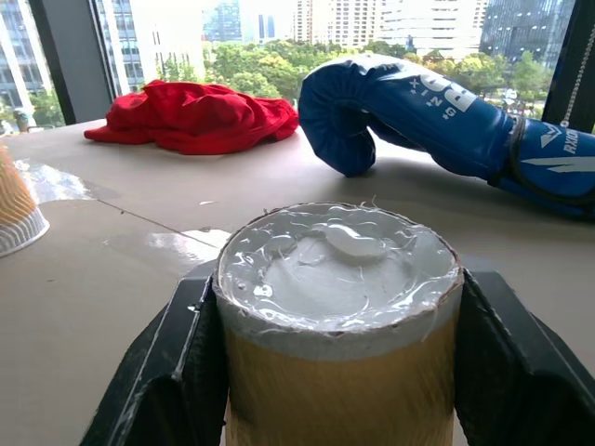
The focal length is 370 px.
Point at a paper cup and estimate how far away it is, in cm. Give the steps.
Position in the image: (339, 295)
Edges: (223, 324), (455, 324)
Apparent size = 455 − 223 = 232 px
True size ≈ 4.4 cm
Distance from the camera = focal length × true size / apparent size = 370 × 4.4 / 232 = 7.0 cm
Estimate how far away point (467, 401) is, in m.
0.071
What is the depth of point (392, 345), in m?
0.061
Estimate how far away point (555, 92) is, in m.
0.529
